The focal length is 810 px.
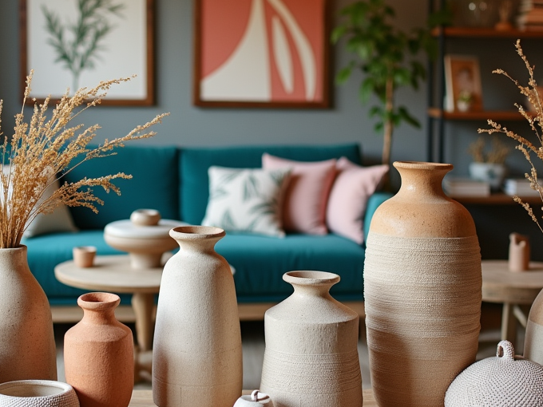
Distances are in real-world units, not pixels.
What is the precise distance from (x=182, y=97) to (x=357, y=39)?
3.69 feet

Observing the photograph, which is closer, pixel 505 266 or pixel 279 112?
pixel 505 266

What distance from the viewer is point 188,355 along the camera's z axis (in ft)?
4.85

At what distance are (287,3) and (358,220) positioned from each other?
1474 mm

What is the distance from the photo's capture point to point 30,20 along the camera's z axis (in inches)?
185

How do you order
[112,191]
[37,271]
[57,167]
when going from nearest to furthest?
[57,167]
[37,271]
[112,191]

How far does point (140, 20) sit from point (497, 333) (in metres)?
2.66

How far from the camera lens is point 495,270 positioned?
3.72 meters

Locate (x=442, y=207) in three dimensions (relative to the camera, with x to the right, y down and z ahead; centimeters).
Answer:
(32, 1, 154)

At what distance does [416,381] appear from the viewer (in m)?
1.54

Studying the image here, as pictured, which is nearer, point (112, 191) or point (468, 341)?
point (468, 341)

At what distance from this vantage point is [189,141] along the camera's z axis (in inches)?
194

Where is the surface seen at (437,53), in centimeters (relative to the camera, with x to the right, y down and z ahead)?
(92, -83, 450)

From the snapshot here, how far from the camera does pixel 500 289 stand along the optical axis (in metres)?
3.39

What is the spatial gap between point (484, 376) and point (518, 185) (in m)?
3.39

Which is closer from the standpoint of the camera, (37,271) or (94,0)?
(37,271)

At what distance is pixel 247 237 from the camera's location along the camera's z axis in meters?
4.15

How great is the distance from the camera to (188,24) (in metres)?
4.83

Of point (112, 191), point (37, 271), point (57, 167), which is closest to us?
point (57, 167)

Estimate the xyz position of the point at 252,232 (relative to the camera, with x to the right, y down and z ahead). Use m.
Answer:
(-0.10, 0.15, 4.23)

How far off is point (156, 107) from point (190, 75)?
0.92ft

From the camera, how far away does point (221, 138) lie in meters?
4.94

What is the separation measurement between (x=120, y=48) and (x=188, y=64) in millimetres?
419
